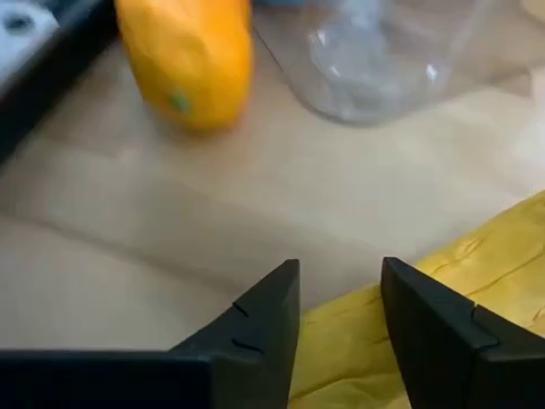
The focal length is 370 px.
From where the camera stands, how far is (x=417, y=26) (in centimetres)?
19.1

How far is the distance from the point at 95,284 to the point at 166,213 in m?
0.032

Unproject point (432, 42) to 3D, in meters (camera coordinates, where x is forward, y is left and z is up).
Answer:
(0.185, -0.084, 0.085)

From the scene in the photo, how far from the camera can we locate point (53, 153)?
0.146m

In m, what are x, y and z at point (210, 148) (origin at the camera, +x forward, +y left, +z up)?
(0.149, 0.024, 0.022)

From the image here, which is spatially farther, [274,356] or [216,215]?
[216,215]

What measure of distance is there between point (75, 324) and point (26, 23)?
0.108m

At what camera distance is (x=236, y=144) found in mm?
150

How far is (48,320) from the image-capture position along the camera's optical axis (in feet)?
0.384

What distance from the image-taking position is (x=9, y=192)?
137 millimetres

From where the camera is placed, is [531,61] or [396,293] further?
[531,61]

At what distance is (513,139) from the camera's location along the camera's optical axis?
0.157 meters

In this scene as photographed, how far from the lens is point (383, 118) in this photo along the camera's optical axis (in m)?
0.160

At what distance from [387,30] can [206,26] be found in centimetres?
11.2

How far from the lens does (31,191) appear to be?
13.8cm

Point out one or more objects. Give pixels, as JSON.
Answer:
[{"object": "clear bottle", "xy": [380, 57]}]

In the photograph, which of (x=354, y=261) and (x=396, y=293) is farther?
(x=354, y=261)

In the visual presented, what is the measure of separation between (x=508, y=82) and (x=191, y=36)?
155 millimetres
